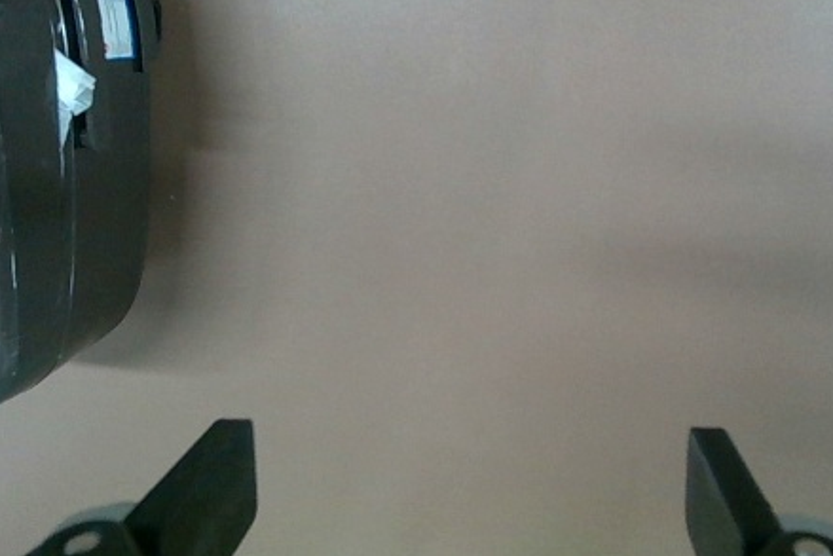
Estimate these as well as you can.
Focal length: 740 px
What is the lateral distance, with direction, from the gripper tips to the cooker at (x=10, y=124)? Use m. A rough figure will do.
left: 0.29 m
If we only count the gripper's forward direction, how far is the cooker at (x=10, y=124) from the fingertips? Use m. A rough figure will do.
~0.28 m
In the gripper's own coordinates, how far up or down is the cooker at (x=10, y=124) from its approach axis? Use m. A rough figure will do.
up: 0.08 m
